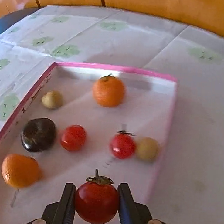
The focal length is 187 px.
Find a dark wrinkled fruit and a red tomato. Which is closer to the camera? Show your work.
Dark wrinkled fruit: at (39, 134), depth ≈ 20.3 cm
Red tomato: at (96, 202), depth ≈ 10.2 cm
Compare the depths: 10.2 < 20.3
Closer to the camera: red tomato
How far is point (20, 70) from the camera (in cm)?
34.0
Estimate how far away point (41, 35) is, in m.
0.408
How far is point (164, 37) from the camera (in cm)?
29.7
